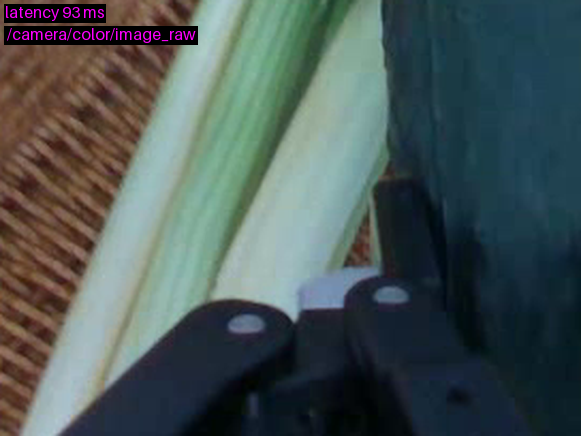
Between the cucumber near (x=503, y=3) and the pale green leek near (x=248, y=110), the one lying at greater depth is the pale green leek.
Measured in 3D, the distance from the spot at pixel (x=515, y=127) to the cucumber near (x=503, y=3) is 0.6 inches.
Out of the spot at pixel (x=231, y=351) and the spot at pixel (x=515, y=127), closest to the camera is the spot at pixel (x=231, y=351).
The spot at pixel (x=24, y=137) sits 12.2 inches from the camera.
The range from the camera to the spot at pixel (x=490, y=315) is 6.5 inches.
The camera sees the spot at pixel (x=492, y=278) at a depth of 6.5 inches.
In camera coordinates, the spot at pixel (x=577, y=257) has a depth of 6.5 inches.
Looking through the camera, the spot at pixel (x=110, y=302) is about 11.2 inches away.
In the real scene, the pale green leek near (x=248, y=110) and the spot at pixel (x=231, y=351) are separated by 6.3 inches, point to point.
